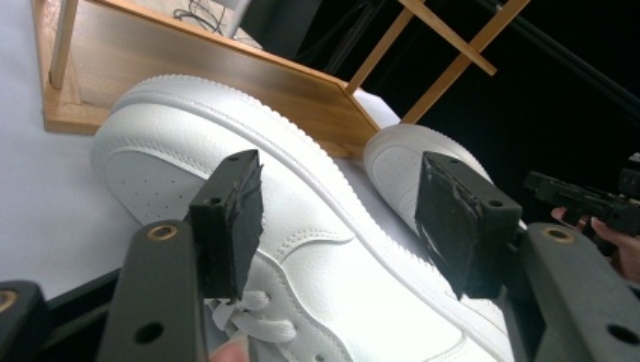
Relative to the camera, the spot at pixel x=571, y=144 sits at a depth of 108 cm.
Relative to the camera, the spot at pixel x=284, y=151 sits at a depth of 15 cm.
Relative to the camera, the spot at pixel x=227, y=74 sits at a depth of 40 cm.
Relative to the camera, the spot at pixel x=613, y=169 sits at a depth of 101 cm.
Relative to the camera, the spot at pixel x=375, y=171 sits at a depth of 39 cm.
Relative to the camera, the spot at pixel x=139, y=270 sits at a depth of 6 cm.
